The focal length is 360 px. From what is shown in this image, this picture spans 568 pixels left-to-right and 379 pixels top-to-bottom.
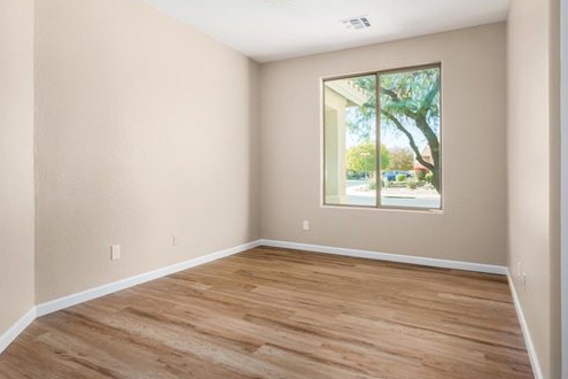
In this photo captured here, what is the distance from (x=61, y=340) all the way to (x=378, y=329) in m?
2.09

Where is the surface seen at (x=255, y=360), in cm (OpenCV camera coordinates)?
(-17, 98, 216)

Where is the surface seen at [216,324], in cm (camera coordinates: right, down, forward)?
(-49, 96, 264)

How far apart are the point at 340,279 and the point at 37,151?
2.87 m

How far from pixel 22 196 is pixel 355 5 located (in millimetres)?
3177

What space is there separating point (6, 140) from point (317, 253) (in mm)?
3600

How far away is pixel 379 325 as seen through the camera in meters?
2.63

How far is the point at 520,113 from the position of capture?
8.32ft

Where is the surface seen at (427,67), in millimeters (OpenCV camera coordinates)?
(1692, -1448, 4213)

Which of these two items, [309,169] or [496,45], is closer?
[496,45]

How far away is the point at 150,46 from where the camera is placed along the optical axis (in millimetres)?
3455

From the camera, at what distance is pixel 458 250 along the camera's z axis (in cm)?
408

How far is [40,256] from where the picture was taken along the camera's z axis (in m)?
2.66

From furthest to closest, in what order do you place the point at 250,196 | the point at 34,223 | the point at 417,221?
the point at 250,196, the point at 417,221, the point at 34,223

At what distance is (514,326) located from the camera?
260 cm

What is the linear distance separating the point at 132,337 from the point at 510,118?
3542 millimetres

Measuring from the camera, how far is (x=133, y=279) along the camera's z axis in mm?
3419

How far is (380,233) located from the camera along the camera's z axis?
450 centimetres

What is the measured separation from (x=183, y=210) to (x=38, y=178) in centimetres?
154

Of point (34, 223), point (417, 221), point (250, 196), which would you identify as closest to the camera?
point (34, 223)

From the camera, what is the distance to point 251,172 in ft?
16.9

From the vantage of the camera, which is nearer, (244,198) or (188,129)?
(188,129)

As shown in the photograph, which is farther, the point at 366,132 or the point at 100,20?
the point at 366,132
